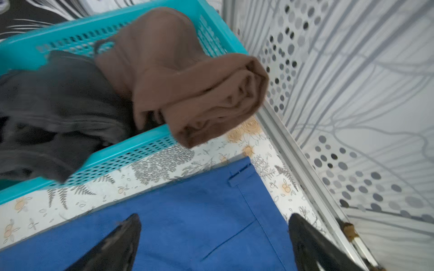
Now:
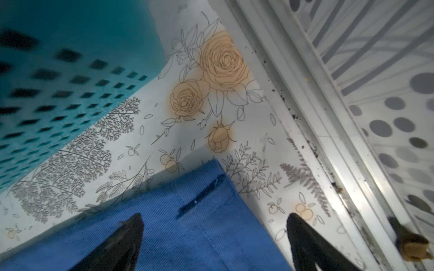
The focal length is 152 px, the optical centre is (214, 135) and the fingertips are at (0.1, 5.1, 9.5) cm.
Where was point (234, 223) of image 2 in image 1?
[255, 187]
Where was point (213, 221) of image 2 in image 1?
[245, 184]
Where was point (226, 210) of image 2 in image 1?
[252, 179]
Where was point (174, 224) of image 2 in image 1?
[225, 186]
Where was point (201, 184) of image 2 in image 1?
[241, 165]
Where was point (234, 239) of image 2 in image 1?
[255, 196]
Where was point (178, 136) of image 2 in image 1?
[228, 148]
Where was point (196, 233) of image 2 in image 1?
[236, 191]
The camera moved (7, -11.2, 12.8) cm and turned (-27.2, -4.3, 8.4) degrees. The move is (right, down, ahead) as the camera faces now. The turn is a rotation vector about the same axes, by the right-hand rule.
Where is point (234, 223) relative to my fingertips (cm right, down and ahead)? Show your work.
Same point in image 1: (255, 187)
Lens distortion: small
Without the rotation = (255, 187) rotated by (27.2, 4.3, -8.4) degrees = (268, 106)
Shift in y = 106 - 223 = -117 px
Pixels from centre = 106 - 135 = -29 px
Depth = (focal length * move down - pixels from centre * move ahead) / shift = (152 * (-11.2) - (-29) * 12.8) / (-117) = (-1702.4 - (-371.2)) / (-117) = -1331.2 / (-117) = 11.4 cm
Right of the camera: about 1.5 cm
Down from the camera: about 6.1 cm
Offset = (right, down, depth) - fingertips = (1.5, 6.1, 11.4) - (0.1, 5.1, 9.5) = (1.4, 1.0, 1.9) cm
Between the fingers? maybe
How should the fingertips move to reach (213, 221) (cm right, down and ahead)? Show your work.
Same point in image 1: (245, 184)
Lens distortion: small
Without the rotation = (245, 184) rotated by (27.2, 4.3, -8.4) degrees = (258, 105)
Shift in y = 105 - 221 = -116 px
Pixels from centre = 105 - 135 = -30 px
Depth = (focal length * move down - pixels from centre * move ahead) / shift = (152 * (-11.2) - (-30) * 12.8) / (-116) = (-1702.4 - (-384)) / (-116) = -1318.4 / (-116) = 11.4 cm
Right of the camera: about -0.1 cm
Down from the camera: about 6.0 cm
Offset = (right, down, depth) - fingertips = (-0.1, 6.0, 11.4) - (0.1, 5.1, 9.5) = (-0.2, 0.9, 1.9) cm
Between the fingers? maybe
